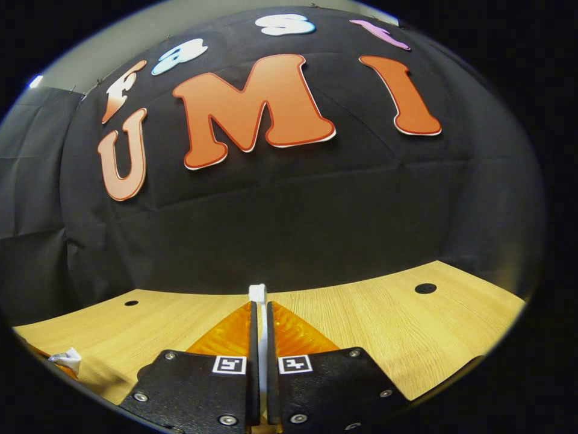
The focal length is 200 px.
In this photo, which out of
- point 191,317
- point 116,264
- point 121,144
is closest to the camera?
point 191,317

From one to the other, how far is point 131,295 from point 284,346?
2.527ft

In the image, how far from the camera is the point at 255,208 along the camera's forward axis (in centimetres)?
45.3

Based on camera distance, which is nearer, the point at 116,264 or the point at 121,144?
the point at 121,144

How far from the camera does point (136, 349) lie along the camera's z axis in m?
0.196

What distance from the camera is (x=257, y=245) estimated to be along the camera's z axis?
0.475 m

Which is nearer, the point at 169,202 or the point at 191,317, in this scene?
the point at 191,317

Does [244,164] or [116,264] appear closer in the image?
[244,164]

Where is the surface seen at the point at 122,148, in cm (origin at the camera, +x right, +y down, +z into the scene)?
(-55.2, -28.0, 43.5)

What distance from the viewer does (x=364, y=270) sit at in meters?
0.461

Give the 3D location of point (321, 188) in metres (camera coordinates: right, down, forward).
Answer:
(0.074, -0.073, 0.428)

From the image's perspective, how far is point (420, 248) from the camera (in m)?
0.431

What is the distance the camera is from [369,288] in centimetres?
40.6

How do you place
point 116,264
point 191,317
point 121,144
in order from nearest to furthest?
point 191,317 < point 121,144 < point 116,264

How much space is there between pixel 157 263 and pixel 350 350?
2.169ft

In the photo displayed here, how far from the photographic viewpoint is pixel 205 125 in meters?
0.408

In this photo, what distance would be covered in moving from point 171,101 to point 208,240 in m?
0.491

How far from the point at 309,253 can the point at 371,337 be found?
0.277 meters

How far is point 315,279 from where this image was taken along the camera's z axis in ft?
1.573

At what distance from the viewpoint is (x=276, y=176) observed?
0.430 metres

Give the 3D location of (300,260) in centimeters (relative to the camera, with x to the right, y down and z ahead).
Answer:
(3.0, 12.1, 47.3)

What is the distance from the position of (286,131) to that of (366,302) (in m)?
0.452

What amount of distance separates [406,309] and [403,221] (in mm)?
242
